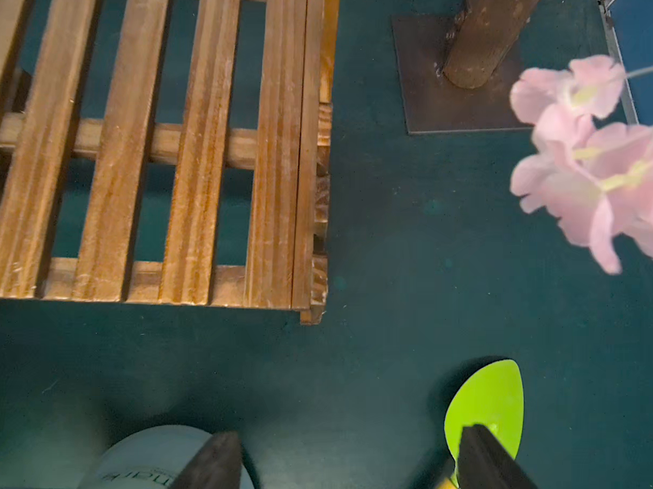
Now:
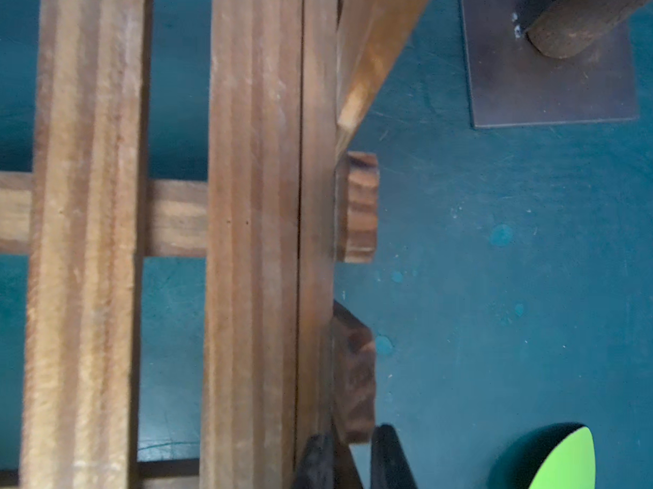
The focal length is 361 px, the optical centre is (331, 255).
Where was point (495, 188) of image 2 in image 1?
[425, 174]
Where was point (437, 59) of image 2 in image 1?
[380, 91]
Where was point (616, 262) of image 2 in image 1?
[530, 230]
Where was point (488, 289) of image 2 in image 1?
[423, 246]
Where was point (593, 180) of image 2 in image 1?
[504, 170]
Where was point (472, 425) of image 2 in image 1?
[413, 350]
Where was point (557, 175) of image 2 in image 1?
[475, 166]
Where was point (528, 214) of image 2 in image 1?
[453, 192]
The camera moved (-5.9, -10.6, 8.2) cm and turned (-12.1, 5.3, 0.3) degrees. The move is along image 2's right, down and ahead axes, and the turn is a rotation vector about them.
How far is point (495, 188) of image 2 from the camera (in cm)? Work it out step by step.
Same point in image 1: (425, 174)
Lens distortion: small
Corrected for the turn = (425, 174) rotated by (12.1, -5.3, -0.3) degrees = (395, 91)
Shift in x = 395 - 495 = -100 px
Pixels from centre = 395 - 331 = 64 px
Depth = (focal length · move right - pixels from centre · move ahead) / shift = (361 · (-5.9) - 64 · 8.2) / (-100) = (-2129.9 - 524.8) / (-100) = -2654.7 / (-100) = 26.5 cm
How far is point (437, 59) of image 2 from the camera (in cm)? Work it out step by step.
Same point in image 1: (380, 91)
Lens distortion: small, but non-square pixels can throw off triangulation
Estimated depth ≈ 25.9 cm
